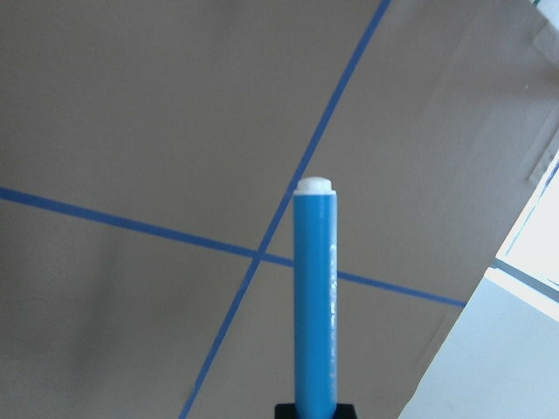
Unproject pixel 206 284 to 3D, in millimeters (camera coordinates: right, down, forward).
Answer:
(-80, 83, 440)

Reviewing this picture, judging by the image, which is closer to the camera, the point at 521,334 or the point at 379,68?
the point at 379,68

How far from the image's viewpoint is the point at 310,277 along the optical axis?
0.133 meters

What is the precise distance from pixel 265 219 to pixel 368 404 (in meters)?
0.406

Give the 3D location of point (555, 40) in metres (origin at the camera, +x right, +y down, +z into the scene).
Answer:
(0.352, -0.214, 0.511)

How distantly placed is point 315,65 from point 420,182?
0.214 metres

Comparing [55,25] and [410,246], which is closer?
[55,25]

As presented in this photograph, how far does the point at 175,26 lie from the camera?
13.06 inches

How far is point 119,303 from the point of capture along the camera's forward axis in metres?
0.407

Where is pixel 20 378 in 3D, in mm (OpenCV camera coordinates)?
(-255, 168, 395)

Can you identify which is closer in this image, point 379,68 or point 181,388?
point 379,68

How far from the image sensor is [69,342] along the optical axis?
401 mm

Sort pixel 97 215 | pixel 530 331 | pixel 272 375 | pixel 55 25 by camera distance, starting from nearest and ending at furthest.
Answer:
pixel 55 25
pixel 97 215
pixel 272 375
pixel 530 331

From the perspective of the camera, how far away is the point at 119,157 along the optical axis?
35.3 centimetres

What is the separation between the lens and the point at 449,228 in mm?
568

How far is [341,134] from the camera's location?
0.437 metres

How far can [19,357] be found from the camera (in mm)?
386

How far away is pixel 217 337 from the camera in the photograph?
476mm

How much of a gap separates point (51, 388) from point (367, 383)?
440 mm

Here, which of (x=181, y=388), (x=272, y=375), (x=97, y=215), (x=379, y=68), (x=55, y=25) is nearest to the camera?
(x=55, y=25)

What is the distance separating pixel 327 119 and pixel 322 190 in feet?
0.999

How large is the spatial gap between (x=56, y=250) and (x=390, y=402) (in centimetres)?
57.9

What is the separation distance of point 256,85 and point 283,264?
0.677 ft
